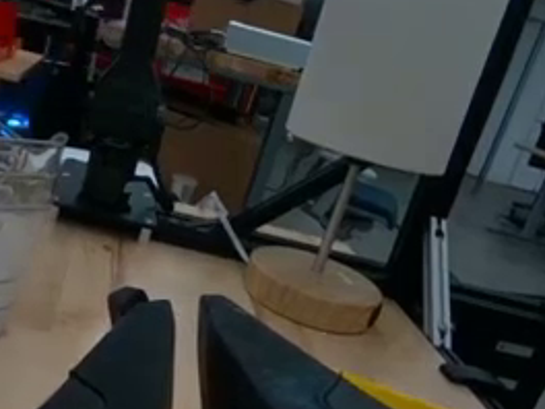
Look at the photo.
The nearer to the camera, of pixel 257,52 and pixel 215,230, is pixel 215,230.
Along the depth axis, pixel 211,21 lies beyond pixel 339,87 by 5.9 ft.
The vector from pixel 339,87 to pixel 211,21 has a length of 6.3 ft.
From where the picture was taken, pixel 287,197 is about 2.6 ft away.
Between pixel 287,197 and pixel 257,52, the distance is 4.9 ft.
The estimated depth of pixel 201,13 from the camera is 8.0 ft.
From where the picture was taken, pixel 275,158 is about 8.8 ft away.
